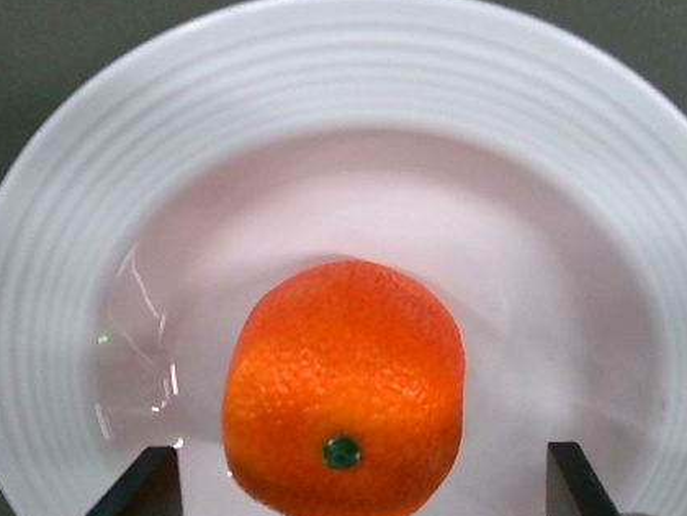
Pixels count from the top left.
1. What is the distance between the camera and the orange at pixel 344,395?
14 cm or so.
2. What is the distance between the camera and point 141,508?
14 cm or so.
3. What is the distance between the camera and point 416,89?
15 cm or so.
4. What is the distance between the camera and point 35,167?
16 cm or so.
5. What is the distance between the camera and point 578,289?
17 cm or so.
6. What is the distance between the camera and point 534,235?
17 cm or so.
